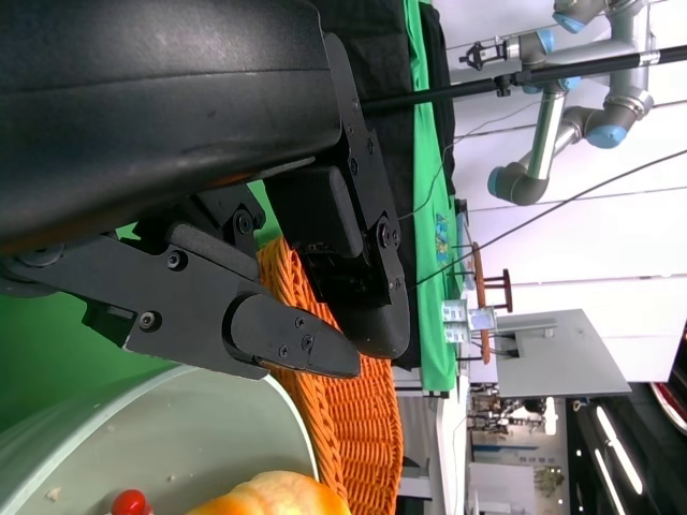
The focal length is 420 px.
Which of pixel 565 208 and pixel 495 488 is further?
pixel 495 488

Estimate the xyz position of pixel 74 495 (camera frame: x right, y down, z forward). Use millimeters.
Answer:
(-124, 106, 186)

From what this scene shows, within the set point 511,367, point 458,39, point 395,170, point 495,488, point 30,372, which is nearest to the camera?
point 30,372

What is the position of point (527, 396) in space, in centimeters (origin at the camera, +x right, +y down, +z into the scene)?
(52.3, 40.6, 123.2)

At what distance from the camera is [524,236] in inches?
76.73

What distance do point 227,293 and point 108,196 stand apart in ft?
0.136

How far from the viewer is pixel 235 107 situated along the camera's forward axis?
0.246 feet

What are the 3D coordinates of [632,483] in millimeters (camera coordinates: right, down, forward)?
(3304, 2628, 4849)

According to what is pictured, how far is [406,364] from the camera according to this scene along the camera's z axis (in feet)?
3.337

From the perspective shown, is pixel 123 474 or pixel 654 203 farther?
pixel 654 203

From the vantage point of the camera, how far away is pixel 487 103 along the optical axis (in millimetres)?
1707

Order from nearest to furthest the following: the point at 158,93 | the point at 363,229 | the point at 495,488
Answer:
1. the point at 158,93
2. the point at 363,229
3. the point at 495,488

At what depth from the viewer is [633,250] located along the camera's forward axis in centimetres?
181.5

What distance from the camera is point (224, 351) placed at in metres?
0.098

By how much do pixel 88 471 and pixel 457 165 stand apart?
1.893 metres

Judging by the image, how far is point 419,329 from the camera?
38.40 inches

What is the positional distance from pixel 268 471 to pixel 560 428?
5755 mm

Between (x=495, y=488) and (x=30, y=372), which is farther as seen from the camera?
(x=495, y=488)

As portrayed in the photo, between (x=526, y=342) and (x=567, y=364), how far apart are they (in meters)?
0.165

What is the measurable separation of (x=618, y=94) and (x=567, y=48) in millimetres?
251

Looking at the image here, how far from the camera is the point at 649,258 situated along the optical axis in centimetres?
179.9

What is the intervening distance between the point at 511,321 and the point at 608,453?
4.741 metres

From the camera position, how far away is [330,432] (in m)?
0.261
